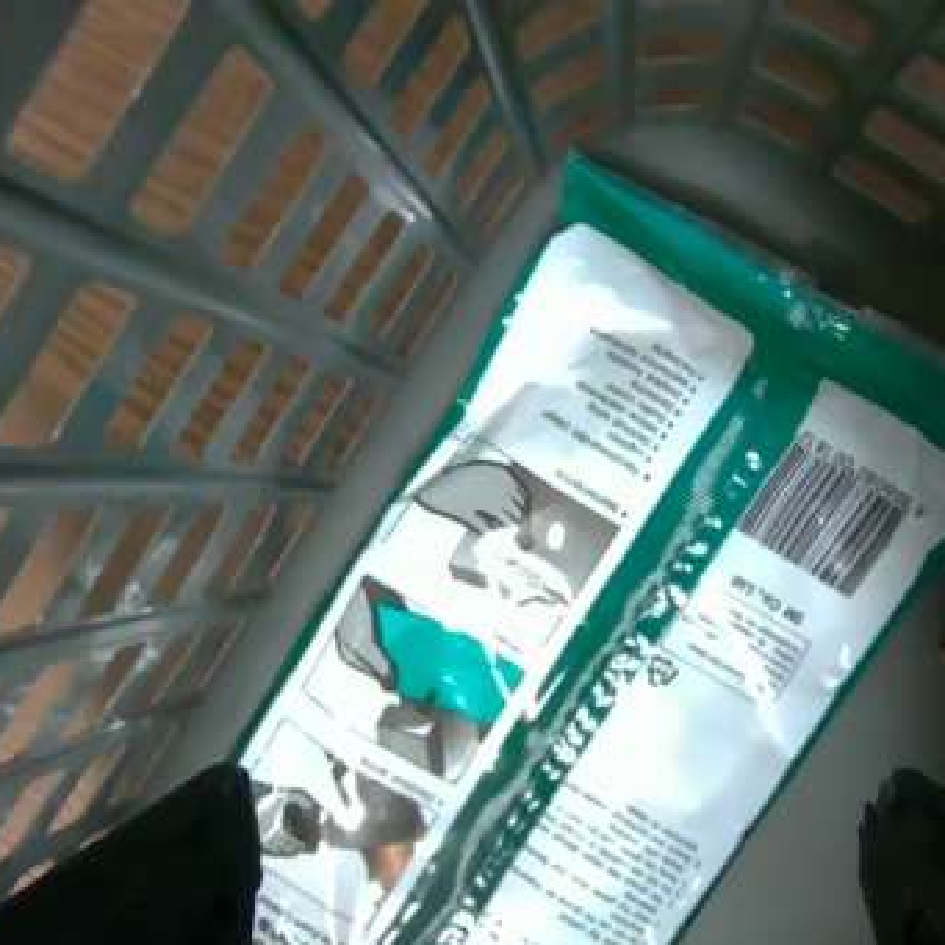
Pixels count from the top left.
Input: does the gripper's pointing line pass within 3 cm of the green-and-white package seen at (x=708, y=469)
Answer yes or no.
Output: no
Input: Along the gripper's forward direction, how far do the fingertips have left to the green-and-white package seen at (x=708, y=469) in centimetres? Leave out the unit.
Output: 14.4
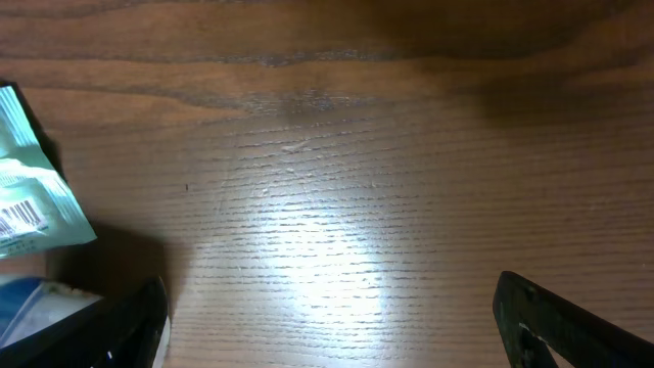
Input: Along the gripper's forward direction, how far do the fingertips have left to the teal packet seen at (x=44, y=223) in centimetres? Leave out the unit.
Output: 7.8
